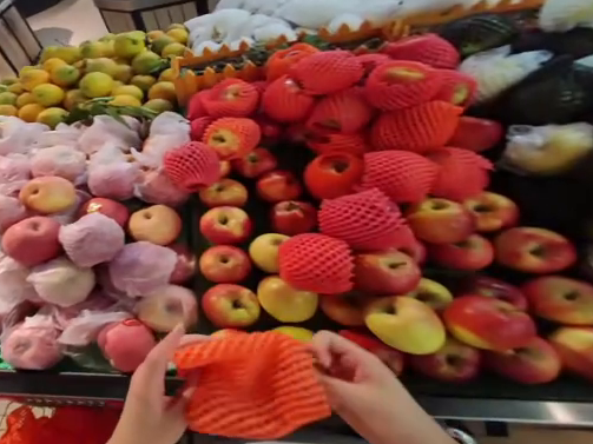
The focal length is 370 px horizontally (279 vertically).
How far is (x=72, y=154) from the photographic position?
0.541 meters

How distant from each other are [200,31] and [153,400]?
1.091 m

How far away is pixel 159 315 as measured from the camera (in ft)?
1.572

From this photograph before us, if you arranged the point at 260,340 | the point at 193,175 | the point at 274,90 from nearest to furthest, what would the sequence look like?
the point at 260,340, the point at 193,175, the point at 274,90

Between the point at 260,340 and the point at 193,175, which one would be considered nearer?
the point at 260,340

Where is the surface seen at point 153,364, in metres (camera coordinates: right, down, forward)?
(-0.109, 0.147, 0.288)

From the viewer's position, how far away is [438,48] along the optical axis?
0.624 metres

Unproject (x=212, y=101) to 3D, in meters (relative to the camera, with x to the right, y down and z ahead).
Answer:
(-0.129, -0.261, 0.584)

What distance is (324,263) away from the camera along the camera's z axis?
44.8cm

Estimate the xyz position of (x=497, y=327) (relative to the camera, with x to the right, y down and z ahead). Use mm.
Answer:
(175, 129, 481)

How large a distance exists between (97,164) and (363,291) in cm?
44.6

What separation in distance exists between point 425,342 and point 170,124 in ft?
1.664

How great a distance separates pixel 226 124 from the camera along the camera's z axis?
1.812 feet

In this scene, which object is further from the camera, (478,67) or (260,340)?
(478,67)

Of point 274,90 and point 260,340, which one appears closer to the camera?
point 260,340

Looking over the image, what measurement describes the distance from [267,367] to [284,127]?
0.492 meters

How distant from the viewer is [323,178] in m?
0.555

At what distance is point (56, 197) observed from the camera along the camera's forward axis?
19.02 inches

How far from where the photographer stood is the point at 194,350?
31.1cm

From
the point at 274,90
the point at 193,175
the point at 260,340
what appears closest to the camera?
the point at 260,340

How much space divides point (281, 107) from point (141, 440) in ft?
1.845

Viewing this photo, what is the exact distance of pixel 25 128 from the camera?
61.6 centimetres

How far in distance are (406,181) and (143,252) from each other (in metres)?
0.347
